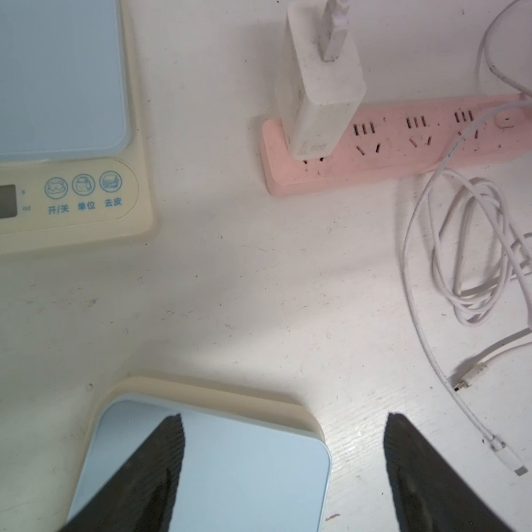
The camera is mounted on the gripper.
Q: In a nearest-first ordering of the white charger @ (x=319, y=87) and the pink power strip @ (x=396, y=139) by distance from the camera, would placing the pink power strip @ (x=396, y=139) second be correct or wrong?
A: correct
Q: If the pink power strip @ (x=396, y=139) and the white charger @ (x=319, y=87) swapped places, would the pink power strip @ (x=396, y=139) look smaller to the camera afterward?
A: no
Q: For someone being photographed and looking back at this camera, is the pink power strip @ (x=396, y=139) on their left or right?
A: left
